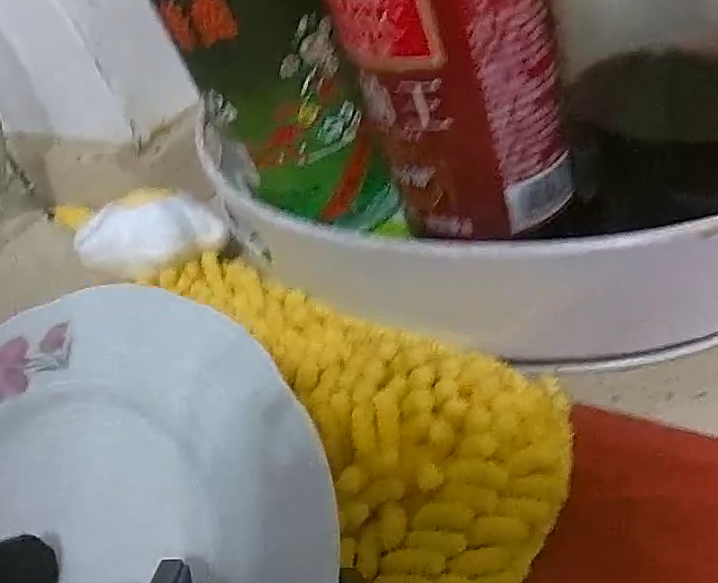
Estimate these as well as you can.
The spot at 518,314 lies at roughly 21.5 cm from the camera.
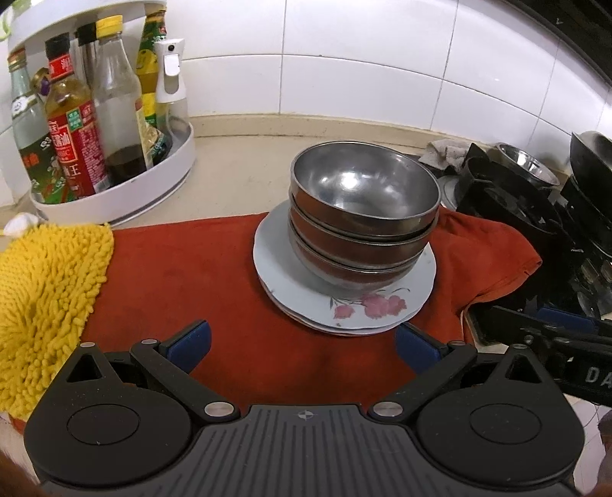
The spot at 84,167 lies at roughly 26.2 cm from the camera.
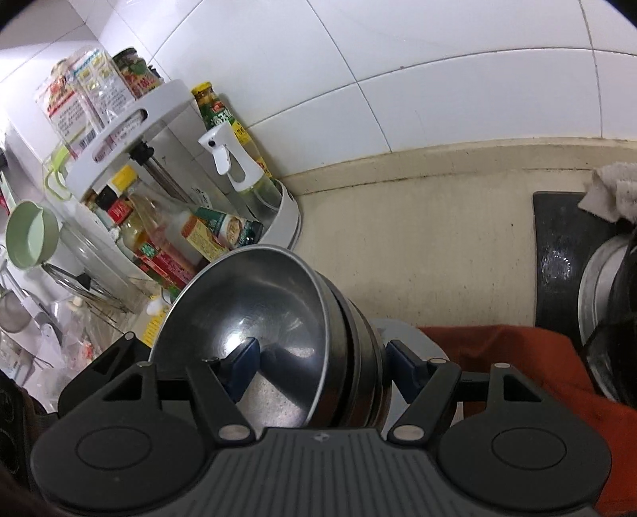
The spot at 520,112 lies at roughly 27.2 cm from the camera.
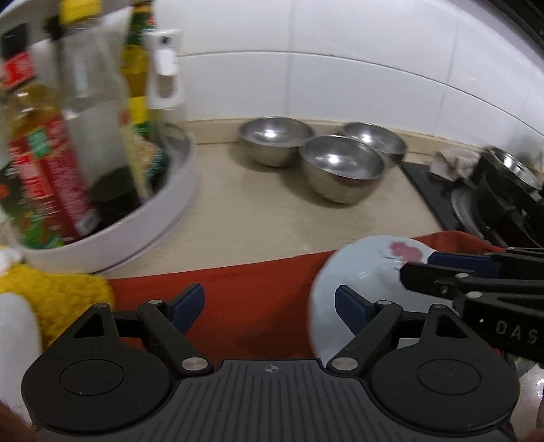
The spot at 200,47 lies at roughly 32.7 cm from the camera.
